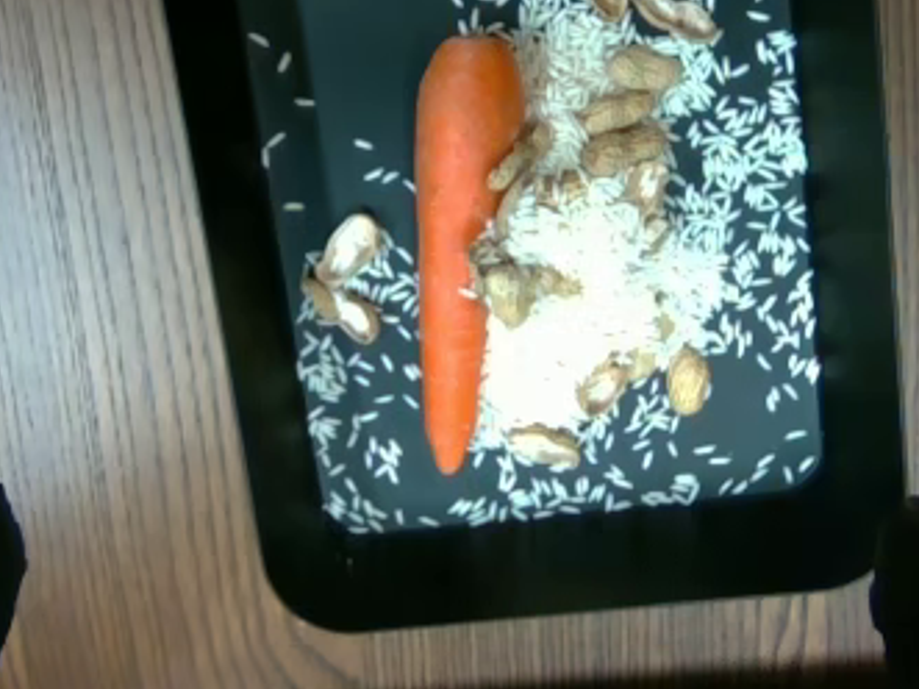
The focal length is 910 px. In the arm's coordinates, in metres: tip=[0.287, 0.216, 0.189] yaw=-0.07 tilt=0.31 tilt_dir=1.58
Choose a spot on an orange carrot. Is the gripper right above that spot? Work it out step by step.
Orange carrot: pixel (456, 240)
Spot straight below the gripper: (462, 246)
Offset right in the image: about -0.002 m
Offset up in the image: about 0.001 m
Image right, in the arm's axes = (cos(yaw), sin(yaw)) = (cos(-0.07), sin(-0.07)) = (0.998, -0.070)
Image up, in the arm's axes = (-sin(yaw), cos(yaw)) = (0.070, 0.998)
Move = offset right * image right + offset up * image up = -0.002 * (0.998, -0.070) + 0.001 * (0.070, 0.998) = (-0.002, 0.001) m
Target = tip + move = (0.287, 0.216) + (-0.002, 0.001) = (0.285, 0.217) m
Distance to move = sqrt((-0.002)^2 + 0.001^2) = 0.002 m
Lined up (within 0.02 m)? 0.002 < 0.02, so yes
